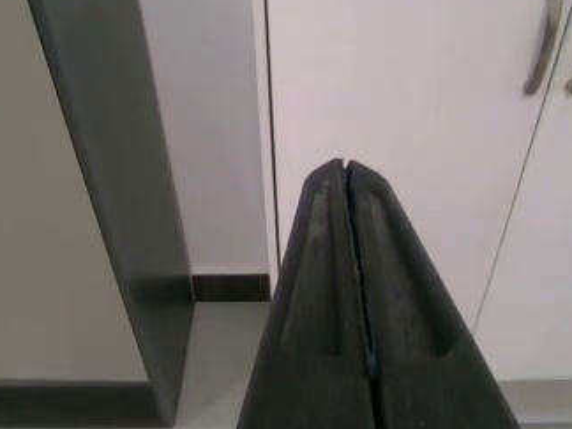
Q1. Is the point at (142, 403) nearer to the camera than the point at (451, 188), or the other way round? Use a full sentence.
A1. Between the point at (451, 188) and the point at (142, 403), the one that comes first in depth is the point at (451, 188).

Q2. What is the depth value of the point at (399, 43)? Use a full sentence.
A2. The estimated depth of the point at (399, 43) from the camera is 45.6 cm.

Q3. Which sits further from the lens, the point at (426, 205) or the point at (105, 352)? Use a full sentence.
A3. Of the point at (105, 352) and the point at (426, 205), the one sitting further away is the point at (105, 352).

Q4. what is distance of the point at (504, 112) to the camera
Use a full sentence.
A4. Seen from the camera, the point at (504, 112) lies at a depth of 49.5 cm.

